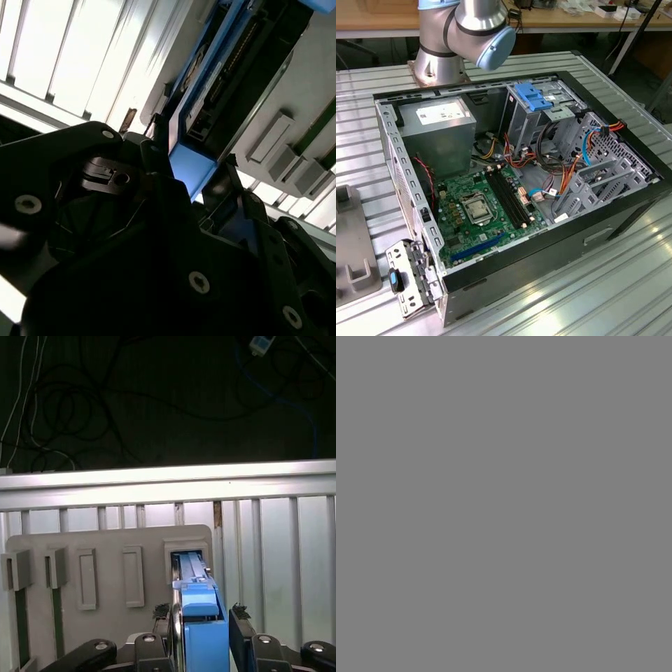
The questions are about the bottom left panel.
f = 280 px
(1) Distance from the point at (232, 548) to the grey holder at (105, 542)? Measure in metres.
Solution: 0.129
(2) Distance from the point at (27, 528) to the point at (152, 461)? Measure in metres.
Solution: 0.847
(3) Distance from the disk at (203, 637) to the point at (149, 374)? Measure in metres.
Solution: 1.137
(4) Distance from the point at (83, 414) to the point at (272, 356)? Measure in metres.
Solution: 0.791
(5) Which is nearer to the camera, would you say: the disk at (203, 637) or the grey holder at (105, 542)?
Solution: disk
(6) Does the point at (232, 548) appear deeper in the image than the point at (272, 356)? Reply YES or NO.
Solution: NO
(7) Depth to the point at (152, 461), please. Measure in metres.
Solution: 1.108
